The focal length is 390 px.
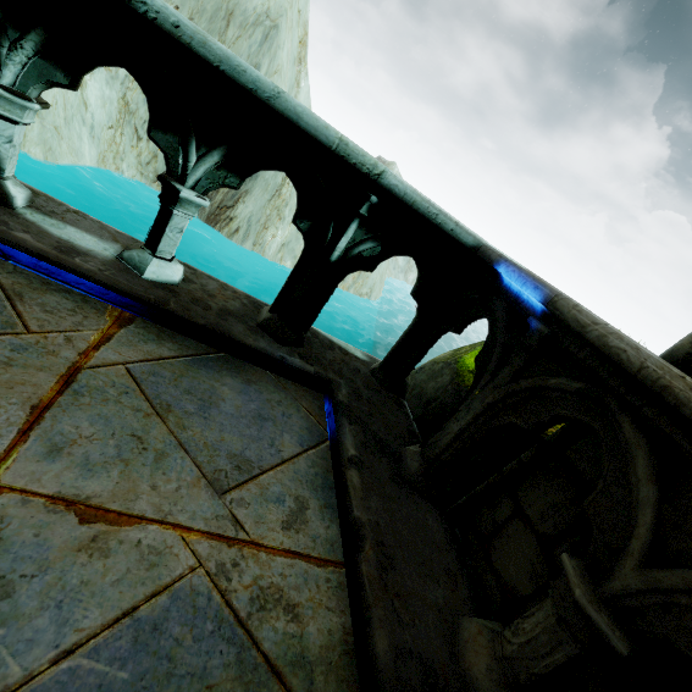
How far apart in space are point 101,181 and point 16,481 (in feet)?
71.8

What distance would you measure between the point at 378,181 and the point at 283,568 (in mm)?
1980

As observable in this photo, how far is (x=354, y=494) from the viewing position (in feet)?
6.24

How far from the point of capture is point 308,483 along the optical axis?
6.42 ft

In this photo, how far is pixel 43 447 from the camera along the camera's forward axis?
4.56 ft

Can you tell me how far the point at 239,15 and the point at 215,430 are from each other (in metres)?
24.1

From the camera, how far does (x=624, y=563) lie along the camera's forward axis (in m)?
1.25

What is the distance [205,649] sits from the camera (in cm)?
118

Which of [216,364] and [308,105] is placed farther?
[308,105]

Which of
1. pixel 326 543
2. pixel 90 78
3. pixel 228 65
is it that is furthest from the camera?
pixel 90 78

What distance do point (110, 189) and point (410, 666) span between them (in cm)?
2278

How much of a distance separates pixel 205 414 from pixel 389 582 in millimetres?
1130

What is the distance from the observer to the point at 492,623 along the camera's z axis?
164 cm

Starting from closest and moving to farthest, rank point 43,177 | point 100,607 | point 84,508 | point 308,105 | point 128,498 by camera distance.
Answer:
point 100,607 → point 84,508 → point 128,498 → point 43,177 → point 308,105

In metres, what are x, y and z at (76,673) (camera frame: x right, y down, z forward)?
(-0.68, 0.82, 1.00)

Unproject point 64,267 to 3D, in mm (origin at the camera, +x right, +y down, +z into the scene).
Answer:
(-1463, -405, 2065)

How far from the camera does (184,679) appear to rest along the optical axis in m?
1.10

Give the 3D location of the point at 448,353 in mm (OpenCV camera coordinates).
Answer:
(947, 69, 3578)

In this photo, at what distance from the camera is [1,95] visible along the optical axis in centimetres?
189

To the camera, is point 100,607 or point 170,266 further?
point 170,266

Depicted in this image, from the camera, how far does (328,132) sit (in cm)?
207

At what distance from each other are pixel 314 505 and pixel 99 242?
1996 millimetres

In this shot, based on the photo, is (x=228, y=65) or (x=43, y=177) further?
(x=43, y=177)
